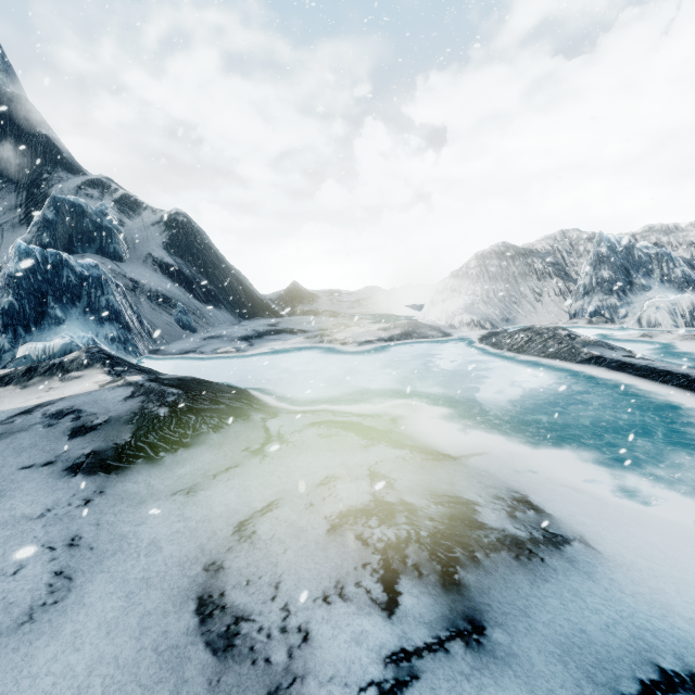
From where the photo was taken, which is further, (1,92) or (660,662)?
(1,92)

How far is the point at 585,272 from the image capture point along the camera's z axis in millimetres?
21766

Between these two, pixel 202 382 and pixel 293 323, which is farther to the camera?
pixel 293 323

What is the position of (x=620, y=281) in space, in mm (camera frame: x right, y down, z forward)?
(15670, -3769, 19938)

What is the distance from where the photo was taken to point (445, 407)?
810cm

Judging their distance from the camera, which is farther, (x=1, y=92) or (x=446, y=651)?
(x=1, y=92)

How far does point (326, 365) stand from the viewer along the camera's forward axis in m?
14.2

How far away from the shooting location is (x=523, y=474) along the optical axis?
16.4 feet

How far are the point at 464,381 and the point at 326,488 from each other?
7364mm

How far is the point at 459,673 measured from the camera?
221 cm

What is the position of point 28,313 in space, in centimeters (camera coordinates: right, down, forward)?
(-1465, -157, 1598)

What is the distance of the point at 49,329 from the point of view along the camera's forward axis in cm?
1603

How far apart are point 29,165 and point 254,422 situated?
1645 inches

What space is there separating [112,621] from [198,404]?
4.53 m

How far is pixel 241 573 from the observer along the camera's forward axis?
3154 mm

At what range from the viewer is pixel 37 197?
29.8 meters

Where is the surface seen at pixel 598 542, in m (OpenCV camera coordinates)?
(2.64, 2.05, 3.65)

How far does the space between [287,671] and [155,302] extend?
2525 cm

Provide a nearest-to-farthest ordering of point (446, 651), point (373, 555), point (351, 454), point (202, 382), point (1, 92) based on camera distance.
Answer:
point (446, 651)
point (373, 555)
point (351, 454)
point (202, 382)
point (1, 92)

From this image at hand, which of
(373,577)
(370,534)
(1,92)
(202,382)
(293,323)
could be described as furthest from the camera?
(1,92)

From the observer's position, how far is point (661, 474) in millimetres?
5117

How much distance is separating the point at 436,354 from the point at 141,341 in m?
15.4

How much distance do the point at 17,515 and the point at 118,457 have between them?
1.41m
